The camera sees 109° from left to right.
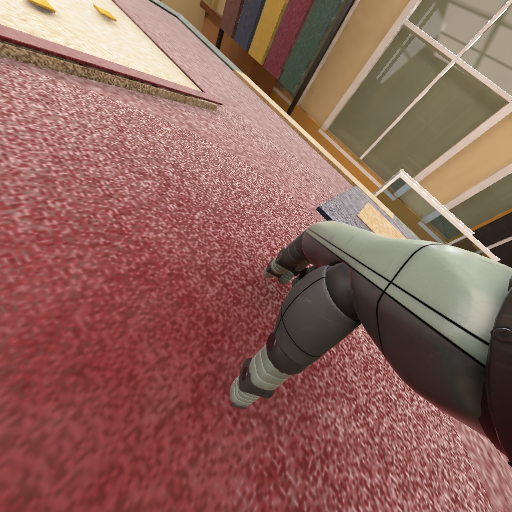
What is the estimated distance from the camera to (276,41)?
1.582 metres

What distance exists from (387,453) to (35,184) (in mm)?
512

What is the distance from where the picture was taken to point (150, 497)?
12.2cm

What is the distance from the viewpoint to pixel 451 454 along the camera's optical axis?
0.885 feet

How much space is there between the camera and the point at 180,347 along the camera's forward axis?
0.178 meters

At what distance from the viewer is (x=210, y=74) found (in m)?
0.810

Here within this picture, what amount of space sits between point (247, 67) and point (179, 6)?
1.436 meters

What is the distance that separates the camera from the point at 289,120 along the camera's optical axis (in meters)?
1.026

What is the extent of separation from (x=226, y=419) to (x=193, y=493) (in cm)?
4.5

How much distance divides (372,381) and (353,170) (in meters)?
2.645

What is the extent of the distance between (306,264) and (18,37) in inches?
21.62

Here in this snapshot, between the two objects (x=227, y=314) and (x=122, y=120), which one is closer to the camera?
(x=227, y=314)

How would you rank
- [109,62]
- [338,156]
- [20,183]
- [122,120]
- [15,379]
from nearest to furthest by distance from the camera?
[15,379] < [20,183] < [122,120] < [109,62] < [338,156]

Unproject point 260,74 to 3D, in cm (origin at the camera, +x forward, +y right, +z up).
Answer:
(221.0, 5.5, 221.1)

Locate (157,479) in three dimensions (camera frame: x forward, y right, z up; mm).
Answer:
(128, -69, -157)

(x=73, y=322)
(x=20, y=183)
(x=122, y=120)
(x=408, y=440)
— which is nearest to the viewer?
(x=73, y=322)

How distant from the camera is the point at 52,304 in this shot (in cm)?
15.1

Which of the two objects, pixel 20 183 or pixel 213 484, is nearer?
pixel 213 484

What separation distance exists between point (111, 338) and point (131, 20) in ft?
3.436

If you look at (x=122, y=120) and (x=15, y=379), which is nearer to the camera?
(x=15, y=379)

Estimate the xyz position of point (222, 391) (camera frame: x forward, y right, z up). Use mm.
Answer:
(175, -32, -131)

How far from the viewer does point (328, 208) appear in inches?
21.81

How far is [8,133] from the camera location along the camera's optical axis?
21.3cm
